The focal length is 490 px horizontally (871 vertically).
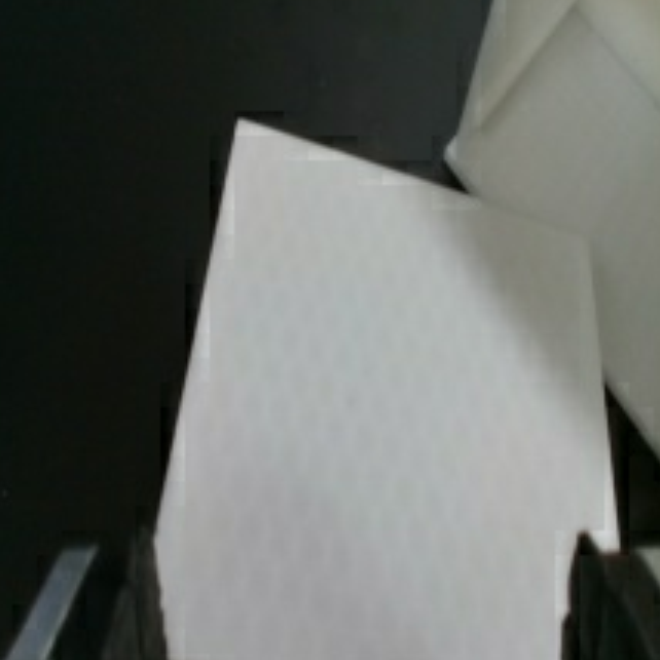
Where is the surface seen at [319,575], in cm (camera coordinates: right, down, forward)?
(-0.2, 3.0, 10.6)

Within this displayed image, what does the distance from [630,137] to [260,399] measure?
187 mm

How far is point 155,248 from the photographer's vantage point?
0.173 metres

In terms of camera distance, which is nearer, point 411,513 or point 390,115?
point 411,513

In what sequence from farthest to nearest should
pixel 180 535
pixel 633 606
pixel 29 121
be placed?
pixel 29 121 > pixel 180 535 > pixel 633 606

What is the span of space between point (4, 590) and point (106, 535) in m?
0.027

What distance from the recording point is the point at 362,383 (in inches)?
4.76

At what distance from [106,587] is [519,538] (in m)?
0.088

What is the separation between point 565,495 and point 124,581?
9.9 centimetres

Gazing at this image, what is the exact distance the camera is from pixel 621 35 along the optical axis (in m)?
0.227

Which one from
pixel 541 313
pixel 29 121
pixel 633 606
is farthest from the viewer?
pixel 29 121

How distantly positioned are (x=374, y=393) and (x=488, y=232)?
4.7 cm

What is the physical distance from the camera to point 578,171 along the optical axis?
0.670 feet

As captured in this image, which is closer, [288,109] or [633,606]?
[633,606]

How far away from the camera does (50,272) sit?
16.6 cm

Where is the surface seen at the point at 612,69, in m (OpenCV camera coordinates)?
(0.132, -0.069, 0.226)

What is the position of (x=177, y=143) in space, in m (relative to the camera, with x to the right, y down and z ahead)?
(-0.059, -0.040, 0.189)

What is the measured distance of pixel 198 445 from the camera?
0.365 feet

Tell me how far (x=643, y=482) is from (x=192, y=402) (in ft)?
0.485

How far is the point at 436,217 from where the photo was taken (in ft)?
0.458

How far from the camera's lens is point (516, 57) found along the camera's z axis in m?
0.216

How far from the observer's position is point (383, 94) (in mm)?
208

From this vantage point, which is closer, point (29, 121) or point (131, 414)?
point (131, 414)
